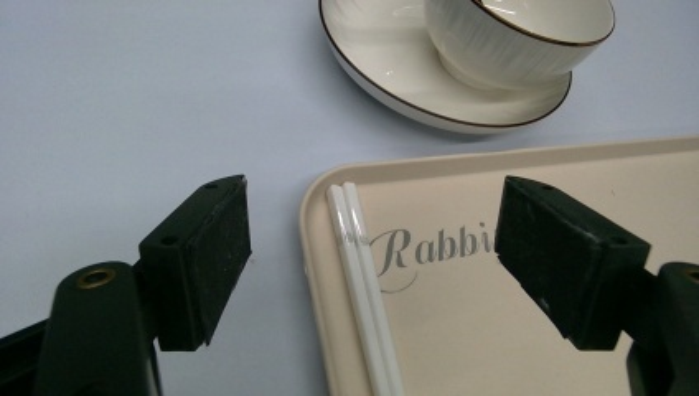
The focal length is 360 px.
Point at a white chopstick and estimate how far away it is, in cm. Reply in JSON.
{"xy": [343, 198], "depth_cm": 18.9}
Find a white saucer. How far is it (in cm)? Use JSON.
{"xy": [384, 51], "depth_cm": 25.8}
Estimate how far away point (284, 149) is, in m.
0.206
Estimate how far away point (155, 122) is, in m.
0.196
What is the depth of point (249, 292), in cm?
16.4
